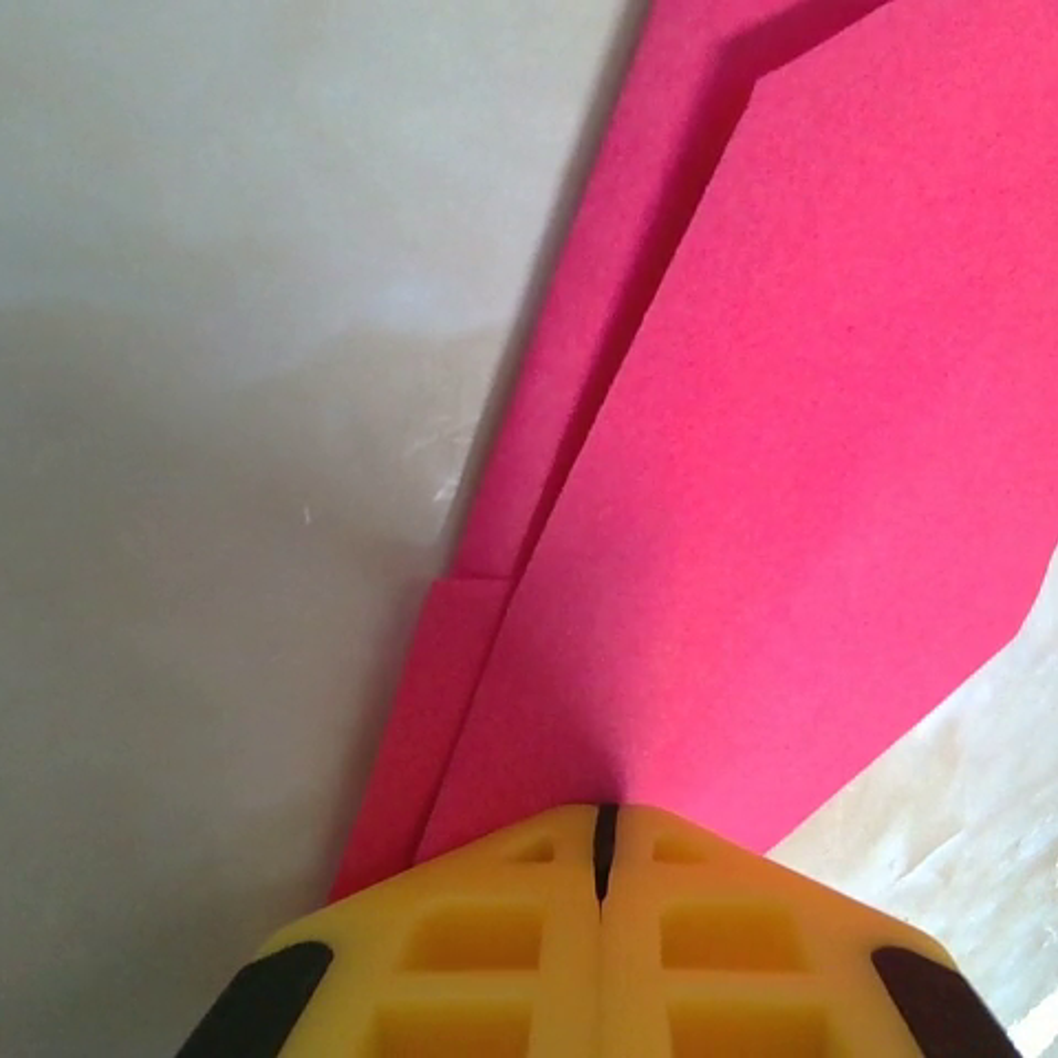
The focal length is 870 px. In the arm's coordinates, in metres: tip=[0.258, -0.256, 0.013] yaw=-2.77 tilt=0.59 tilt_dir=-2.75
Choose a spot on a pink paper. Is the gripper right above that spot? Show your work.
Pink paper: pixel (836, 463)
Going straight down, the gripper lands at: (591, 842)
Gap right in the picture ~ 0.029 m
Gap up in the picture ~ 0.039 m
Picture right, in the arm's axes = (cos(yaw), sin(yaw)) = (cos(-2.77), sin(-2.77)) = (-0.932, -0.363)
Picture up, in the arm's axes = (-sin(yaw), cos(yaw)) = (0.363, -0.932)
Move = gap right * picture right + gap up * picture up = 0.029 * (-0.932, -0.363) + 0.039 * (0.363, -0.932) = (-0.013, -0.047) m
Goal = tip + move = (0.258, -0.256) + (-0.013, -0.047) = (0.245, -0.303) m
Length of the move = sqrt((-0.013)**2 + (-0.047)**2) = 0.049 m
Lined up (within 0.02 m)? 0.049 >= 0.02, so no
